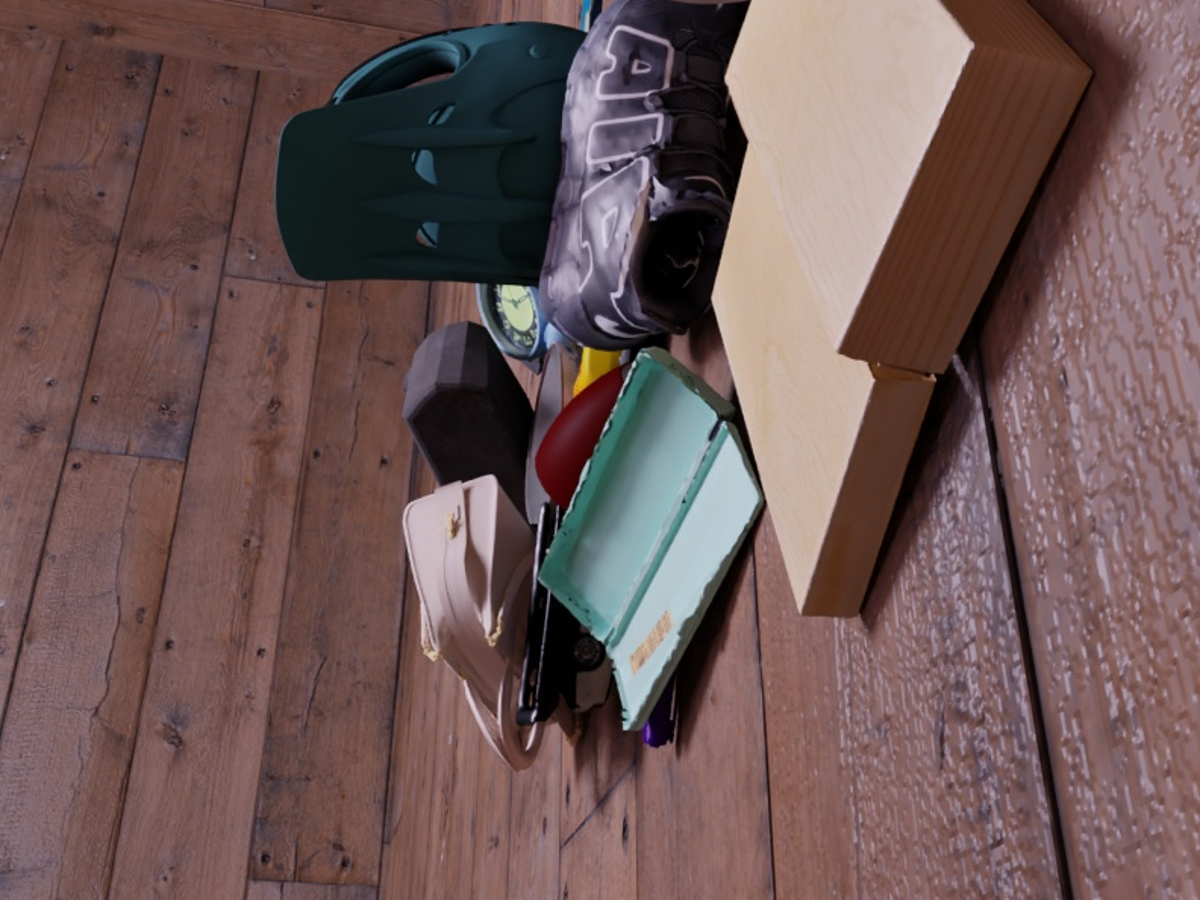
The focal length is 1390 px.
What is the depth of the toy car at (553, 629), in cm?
95.9
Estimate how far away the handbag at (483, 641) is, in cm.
105.1
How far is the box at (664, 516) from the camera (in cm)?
80.1
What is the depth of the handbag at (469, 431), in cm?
127.9
